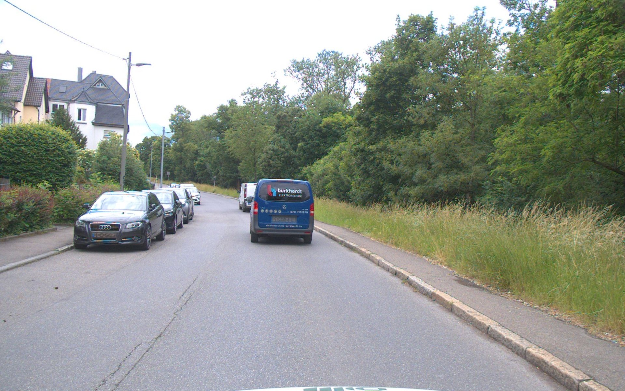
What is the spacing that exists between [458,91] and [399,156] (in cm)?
531

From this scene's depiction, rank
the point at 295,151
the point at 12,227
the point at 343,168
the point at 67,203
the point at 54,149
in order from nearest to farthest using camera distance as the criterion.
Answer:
the point at 12,227 < the point at 67,203 < the point at 54,149 < the point at 343,168 < the point at 295,151

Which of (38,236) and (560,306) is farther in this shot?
(38,236)

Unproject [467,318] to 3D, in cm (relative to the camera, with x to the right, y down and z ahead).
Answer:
(188, 150, 658)

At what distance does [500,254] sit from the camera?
8901 mm

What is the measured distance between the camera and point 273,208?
14.8 m

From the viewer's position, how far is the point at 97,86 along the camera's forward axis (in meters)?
78.3

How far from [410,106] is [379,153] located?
109 inches

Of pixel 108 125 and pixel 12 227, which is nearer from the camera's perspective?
pixel 12 227

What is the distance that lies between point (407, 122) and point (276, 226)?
1372cm

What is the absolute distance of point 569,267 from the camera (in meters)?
7.32

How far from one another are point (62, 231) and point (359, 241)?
30.6 ft

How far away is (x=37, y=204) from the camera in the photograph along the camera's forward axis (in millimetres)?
14619

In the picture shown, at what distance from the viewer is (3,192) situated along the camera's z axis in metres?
12.2

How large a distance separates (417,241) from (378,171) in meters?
14.1

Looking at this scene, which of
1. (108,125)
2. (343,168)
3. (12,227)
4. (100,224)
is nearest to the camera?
(100,224)

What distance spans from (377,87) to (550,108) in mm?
15022

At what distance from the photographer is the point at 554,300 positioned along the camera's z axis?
7174mm

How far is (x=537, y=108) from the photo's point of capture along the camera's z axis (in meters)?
16.2

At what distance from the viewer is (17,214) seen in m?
13.9

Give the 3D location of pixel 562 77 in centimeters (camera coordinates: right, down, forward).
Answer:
(564, -253, 1212)

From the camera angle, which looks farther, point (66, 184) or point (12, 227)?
point (66, 184)

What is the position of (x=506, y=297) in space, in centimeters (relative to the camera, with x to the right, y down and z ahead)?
(282, 150, 787)
